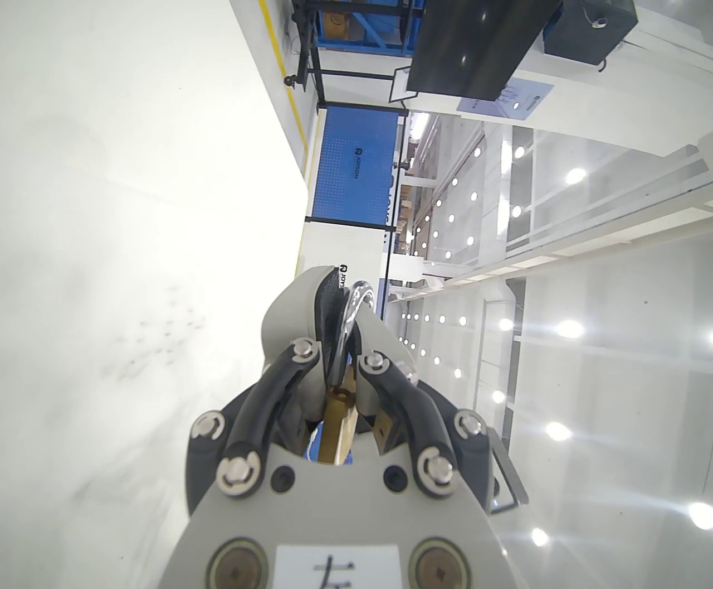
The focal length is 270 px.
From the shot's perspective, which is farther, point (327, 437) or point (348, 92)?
point (348, 92)

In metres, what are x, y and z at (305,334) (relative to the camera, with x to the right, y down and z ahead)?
(-0.016, 0.016, 0.105)

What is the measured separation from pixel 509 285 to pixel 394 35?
4.759 metres

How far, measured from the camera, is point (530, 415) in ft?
14.829

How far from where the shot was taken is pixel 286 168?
46.6 centimetres

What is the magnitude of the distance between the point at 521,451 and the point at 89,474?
19.898 ft

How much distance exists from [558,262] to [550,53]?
3477mm

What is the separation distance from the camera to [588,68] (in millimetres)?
2181

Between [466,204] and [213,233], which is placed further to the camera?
[466,204]

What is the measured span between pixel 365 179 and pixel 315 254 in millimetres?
1028

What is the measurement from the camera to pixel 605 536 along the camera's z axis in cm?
309.9

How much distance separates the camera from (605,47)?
1.797 meters

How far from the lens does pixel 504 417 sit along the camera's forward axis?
4.937 m

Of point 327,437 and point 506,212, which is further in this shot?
point 506,212

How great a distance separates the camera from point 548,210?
14.006 ft

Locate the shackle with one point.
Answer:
[357,304]

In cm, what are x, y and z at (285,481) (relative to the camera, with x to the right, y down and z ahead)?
(-1.5, 4.5, 6.3)

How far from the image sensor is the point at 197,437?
6.9cm
